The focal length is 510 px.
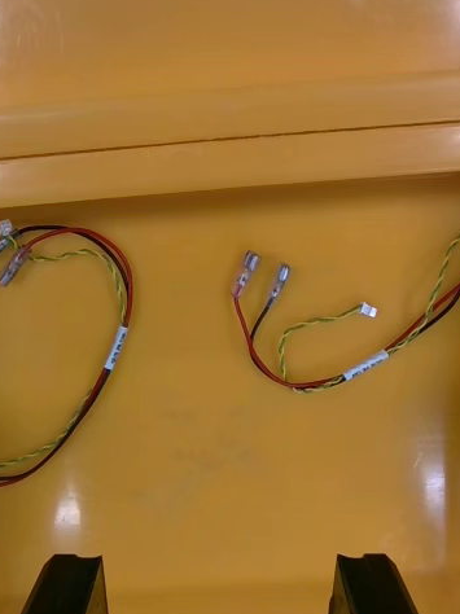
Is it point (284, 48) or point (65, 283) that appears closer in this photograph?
point (284, 48)

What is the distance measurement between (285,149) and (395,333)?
0.126 metres

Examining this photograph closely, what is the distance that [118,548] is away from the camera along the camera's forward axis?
287 mm

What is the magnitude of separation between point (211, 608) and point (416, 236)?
243 mm

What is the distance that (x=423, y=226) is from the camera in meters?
0.240

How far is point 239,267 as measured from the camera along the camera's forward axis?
0.243m

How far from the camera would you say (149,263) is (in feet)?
0.792

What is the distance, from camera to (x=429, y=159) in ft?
0.554

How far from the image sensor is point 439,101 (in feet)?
0.537

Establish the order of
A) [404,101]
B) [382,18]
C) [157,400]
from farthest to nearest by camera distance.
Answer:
[157,400], [382,18], [404,101]

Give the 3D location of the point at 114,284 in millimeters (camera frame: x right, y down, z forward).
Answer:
(-55, -11, 242)

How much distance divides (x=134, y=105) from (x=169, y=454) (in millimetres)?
178

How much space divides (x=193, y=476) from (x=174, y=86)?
194mm

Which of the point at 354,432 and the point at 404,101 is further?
the point at 354,432

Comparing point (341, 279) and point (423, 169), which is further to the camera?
point (341, 279)

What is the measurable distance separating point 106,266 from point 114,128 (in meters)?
0.088

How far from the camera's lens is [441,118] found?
0.544ft

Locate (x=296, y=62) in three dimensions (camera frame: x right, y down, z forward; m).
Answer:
(0.028, -0.104, 0.220)

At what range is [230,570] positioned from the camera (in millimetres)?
293

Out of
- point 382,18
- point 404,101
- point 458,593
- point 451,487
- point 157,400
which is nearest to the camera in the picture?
point 404,101

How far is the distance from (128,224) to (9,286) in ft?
0.215

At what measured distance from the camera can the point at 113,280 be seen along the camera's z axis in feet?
0.796

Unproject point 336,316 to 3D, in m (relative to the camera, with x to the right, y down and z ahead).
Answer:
(0.052, 0.005, 0.251)
